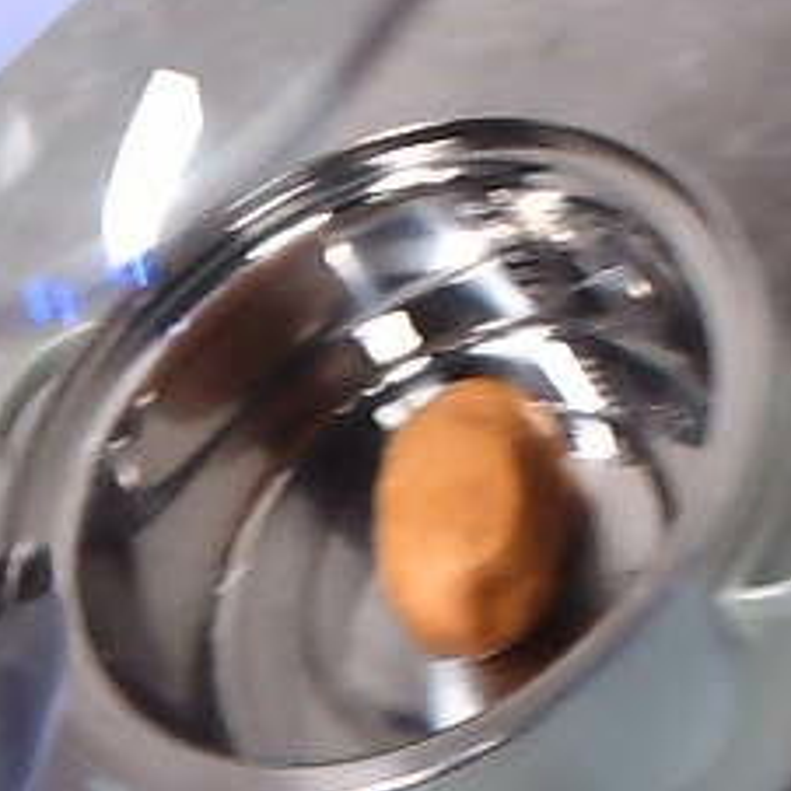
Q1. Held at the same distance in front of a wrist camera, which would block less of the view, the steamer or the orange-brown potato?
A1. The orange-brown potato

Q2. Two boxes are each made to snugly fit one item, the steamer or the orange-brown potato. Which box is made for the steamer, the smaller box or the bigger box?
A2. The bigger box

